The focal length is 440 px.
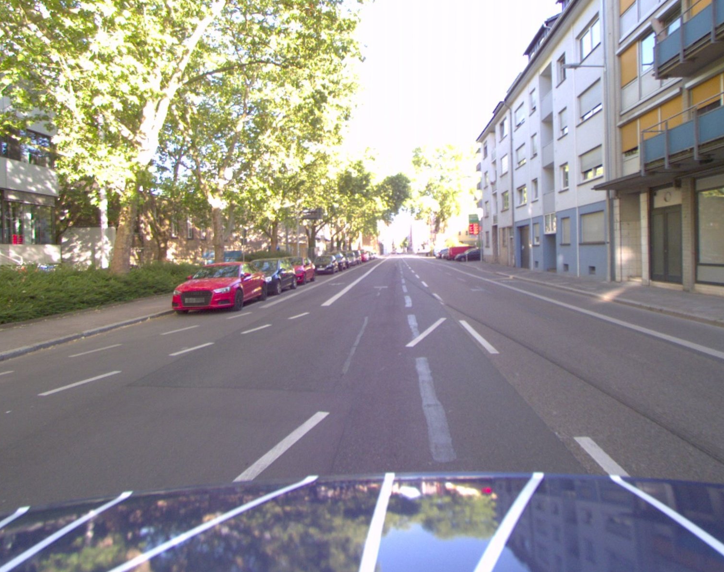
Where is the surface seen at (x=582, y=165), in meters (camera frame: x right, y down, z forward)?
(10.40, -5.65, 19.47)

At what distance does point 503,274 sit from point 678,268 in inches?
522

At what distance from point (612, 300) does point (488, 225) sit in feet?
95.2

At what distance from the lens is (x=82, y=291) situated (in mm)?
13221

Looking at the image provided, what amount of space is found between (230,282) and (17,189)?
20944 mm

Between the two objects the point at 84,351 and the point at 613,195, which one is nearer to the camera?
the point at 84,351

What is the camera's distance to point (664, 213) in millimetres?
13483

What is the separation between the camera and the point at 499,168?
35642mm

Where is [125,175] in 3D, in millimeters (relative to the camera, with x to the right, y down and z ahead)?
(-7075, -3378, 13582)

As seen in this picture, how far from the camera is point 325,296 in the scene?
54.7ft

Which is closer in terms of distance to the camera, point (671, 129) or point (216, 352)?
point (216, 352)

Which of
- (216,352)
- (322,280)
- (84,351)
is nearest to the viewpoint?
(216,352)

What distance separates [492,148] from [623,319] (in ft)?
105

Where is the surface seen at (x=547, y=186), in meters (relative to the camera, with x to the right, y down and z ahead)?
(11.13, -5.92, 24.89)

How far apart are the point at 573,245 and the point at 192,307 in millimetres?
17457

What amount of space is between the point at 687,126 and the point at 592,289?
684cm

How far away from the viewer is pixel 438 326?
9378 mm

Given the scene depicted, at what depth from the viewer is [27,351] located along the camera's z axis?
8.73 metres

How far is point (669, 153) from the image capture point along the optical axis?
1076 cm

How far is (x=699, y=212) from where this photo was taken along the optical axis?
11.9 metres

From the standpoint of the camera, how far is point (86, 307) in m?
13.0

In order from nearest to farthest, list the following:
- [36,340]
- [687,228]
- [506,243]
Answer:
1. [36,340]
2. [687,228]
3. [506,243]

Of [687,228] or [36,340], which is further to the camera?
[687,228]
